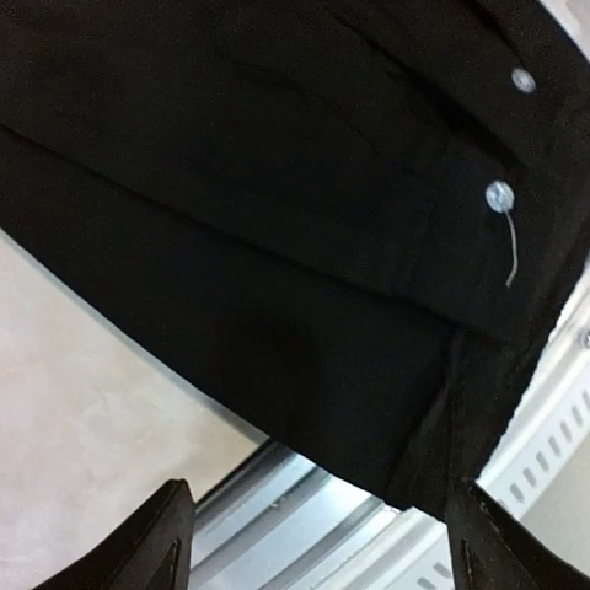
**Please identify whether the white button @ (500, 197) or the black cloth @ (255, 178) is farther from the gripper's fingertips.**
The white button

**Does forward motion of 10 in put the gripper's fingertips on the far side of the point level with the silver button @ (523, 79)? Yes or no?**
Yes

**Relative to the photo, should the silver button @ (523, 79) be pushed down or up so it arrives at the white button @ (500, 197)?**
Down

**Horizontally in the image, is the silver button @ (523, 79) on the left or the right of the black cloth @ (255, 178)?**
Right

